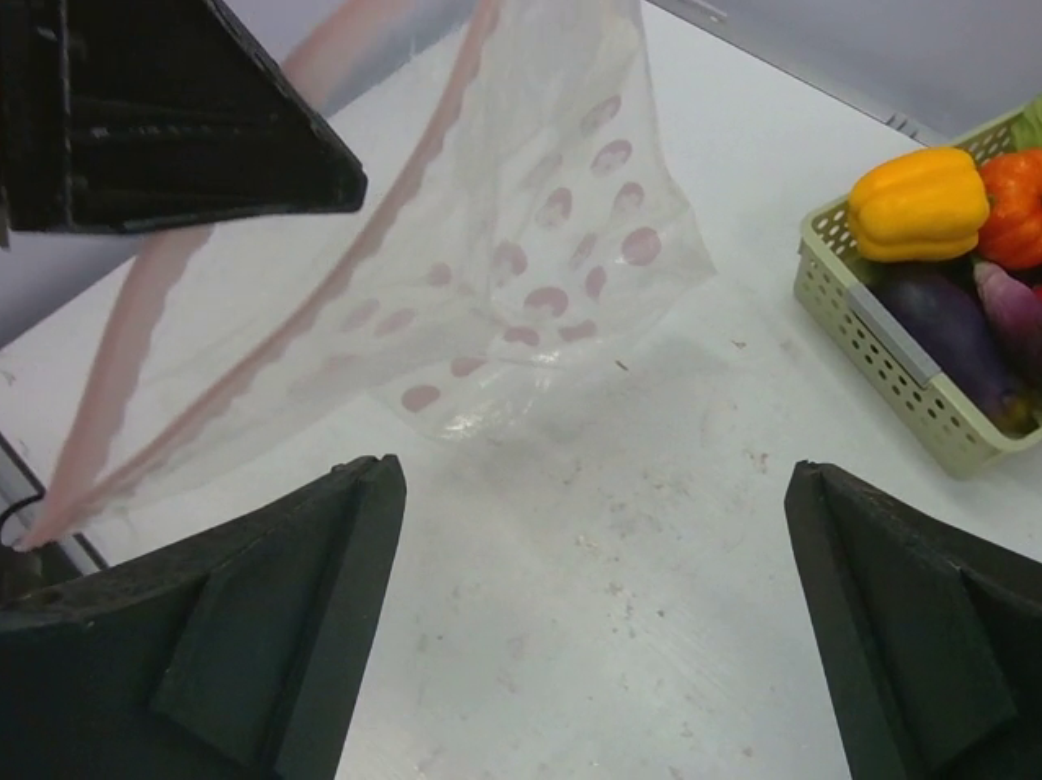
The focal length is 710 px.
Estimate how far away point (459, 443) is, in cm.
51.6
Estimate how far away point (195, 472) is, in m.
0.504
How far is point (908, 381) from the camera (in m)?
0.478
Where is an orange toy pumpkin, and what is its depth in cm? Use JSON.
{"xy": [1028, 234], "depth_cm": 47.6}
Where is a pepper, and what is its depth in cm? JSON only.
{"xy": [917, 199], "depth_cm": 46.0}
